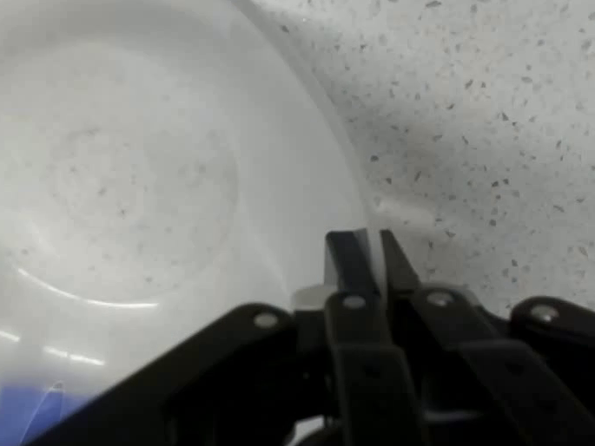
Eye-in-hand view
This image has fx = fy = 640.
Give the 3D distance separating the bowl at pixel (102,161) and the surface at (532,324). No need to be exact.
Estimated: 6 in.
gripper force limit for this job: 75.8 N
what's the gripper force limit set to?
75.8 N
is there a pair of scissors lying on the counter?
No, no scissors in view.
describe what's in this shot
Black gripper fingers are at the rim of a white, shiny bowl or dish on a pale speckled surface, with a patch of blue in the bottom-left corner.
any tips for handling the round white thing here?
Pinch it firmly by the rim and keep it level as you lift.
